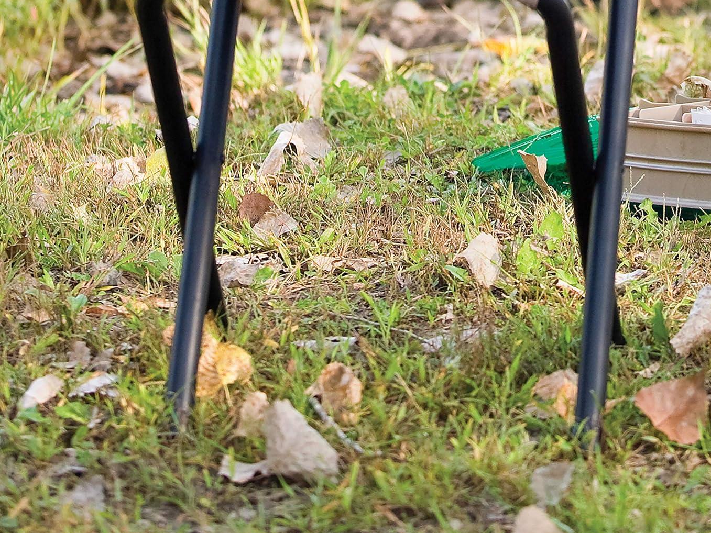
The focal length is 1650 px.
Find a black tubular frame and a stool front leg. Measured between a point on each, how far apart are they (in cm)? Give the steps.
Black tubular frame: at (572, 119), depth ≈ 132.0 cm
Stool front leg: at (608, 170), depth ≈ 133.0 cm
Offset in the image plane ≈ 5.1 cm
Depth offset = 133.0 - 132.0 = 1.0 cm
Total distance = √(offset in the image plane² + depth offset²) = √(5.1² + 1.0²) = 5.2 cm
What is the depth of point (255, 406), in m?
1.36
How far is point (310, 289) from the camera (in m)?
1.64
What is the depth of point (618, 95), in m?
1.32
